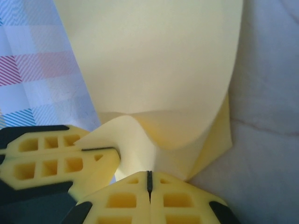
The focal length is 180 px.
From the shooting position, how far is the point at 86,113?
0.160 metres

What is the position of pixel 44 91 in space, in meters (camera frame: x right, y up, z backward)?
(-0.162, 0.034, -0.289)

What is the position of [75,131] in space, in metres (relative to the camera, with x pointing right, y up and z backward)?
(-0.049, -0.013, -0.125)

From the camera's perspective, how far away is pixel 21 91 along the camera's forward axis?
57.5 centimetres

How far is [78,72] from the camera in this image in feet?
0.481

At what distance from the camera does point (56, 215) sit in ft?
0.320

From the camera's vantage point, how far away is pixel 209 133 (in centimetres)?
6.3

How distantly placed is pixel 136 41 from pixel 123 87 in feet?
0.088

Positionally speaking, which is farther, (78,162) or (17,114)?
(17,114)

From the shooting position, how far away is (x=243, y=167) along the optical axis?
57mm

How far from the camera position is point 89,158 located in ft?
0.362

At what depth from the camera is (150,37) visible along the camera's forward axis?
0.238ft

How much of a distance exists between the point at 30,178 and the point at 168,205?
7.9 centimetres

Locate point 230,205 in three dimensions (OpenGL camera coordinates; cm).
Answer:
(3.0, -3.3, -6.5)

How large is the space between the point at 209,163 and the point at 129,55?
5.9 centimetres

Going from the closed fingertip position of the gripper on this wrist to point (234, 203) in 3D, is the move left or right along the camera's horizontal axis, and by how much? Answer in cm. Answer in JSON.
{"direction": "right", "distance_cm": 2.9}

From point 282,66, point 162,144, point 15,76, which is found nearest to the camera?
point 282,66

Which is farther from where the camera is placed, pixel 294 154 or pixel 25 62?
pixel 25 62

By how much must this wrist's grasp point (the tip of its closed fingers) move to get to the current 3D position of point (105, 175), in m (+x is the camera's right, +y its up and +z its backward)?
(-0.028, -0.004, -0.021)

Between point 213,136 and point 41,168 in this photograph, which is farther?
point 41,168

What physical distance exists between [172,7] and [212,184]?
6.5cm

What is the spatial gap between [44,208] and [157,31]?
0.325 feet

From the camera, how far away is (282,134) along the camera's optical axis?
0.151 ft

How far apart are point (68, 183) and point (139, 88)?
0.203 ft

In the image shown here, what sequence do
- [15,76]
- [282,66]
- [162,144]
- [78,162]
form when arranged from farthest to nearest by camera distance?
[15,76] > [78,162] > [162,144] > [282,66]

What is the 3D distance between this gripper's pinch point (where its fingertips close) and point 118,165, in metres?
0.041

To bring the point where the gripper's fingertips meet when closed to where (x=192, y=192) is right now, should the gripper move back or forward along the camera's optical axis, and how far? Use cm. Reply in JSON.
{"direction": "back", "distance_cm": 2.4}
